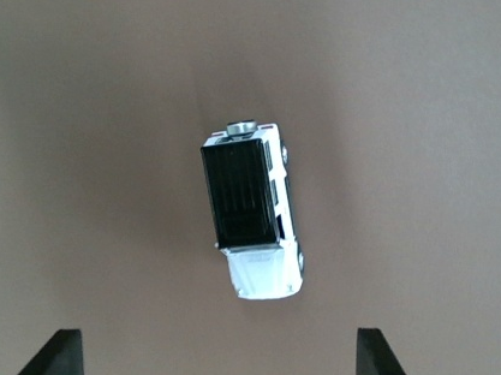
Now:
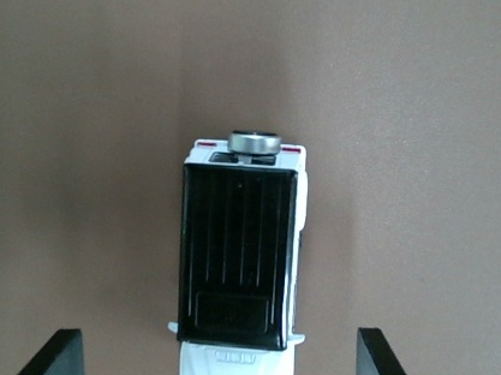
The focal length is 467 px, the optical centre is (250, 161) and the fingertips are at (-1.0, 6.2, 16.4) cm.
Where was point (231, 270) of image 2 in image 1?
[238, 202]
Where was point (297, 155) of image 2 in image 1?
[270, 129]
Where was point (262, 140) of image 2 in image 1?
[245, 125]
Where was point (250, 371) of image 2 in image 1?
[270, 264]
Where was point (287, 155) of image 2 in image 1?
[262, 131]
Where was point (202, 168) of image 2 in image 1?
[210, 148]
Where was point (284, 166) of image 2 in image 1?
[254, 137]
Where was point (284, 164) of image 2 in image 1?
[256, 136]
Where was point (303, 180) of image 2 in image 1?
[276, 143]
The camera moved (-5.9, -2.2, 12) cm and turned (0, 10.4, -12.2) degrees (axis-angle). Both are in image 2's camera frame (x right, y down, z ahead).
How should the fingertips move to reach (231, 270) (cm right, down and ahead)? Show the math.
Match in image 1: (238, 202)
Lens distortion: small
Corrected for the turn = (238, 202) rotated by (0, -10.4, 12.2) degrees = (144, 190)
Shift in x = 144 - 231 = -87 px
Pixels from centre = 144 - 250 = -106 px
Depth = (focal length * move right - pixels from centre * move ahead) / shift = (467 * (-5.9) - (-106) * 12) / (-87) = (-2755.3 - (-1272)) / (-87) = -1483.3 / (-87) = 17.0 cm
Right of the camera = (x - centre x) * depth / focal length = (231 - 250) * 17.0 / 467 = -0.7 cm
Down from the camera = (y - centre y) * depth / focal length = (270 - 161) * 17.0 / 467 = 4.0 cm
From the fingertips = (right, down, depth) - fingertips = (-0.7, 4.0, 17.0) - (-1.0, 6.2, 16.4) = (0.3, -2.2, 0.6) cm
Is that point where the fingertips would close? no
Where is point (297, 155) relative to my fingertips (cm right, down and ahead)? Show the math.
Match in image 1: (270, 129)
Lens distortion: small
Corrected for the turn = (270, 129) rotated by (0, -10.4, 12.2) degrees = (192, 125)
Shift in x = 192 - 297 = -105 px
Pixels from centre = 192 - 250 = -58 px
Depth = (focal length * move right - pixels from centre * move ahead) / shift = (467 * (-5.9) - (-58) * 12) / (-105) = (-2755.3 - (-696)) / (-105) = -2059.3 / (-105) = 19.6 cm
Right of the camera = (x - centre x) * depth / focal length = (297 - 250) * 19.6 / 467 = 2.0 cm
Down from the camera = (y - centre y) * depth / focal length = (155 - 161) * 19.6 / 467 = -0.3 cm
From the fingertips = (right, down, depth) - fingertips = (2.0, -0.3, 19.6) - (-1.0, 6.2, 16.4) = (3.0, -6.5, 3.2) cm
Is that point where the fingertips would close? no
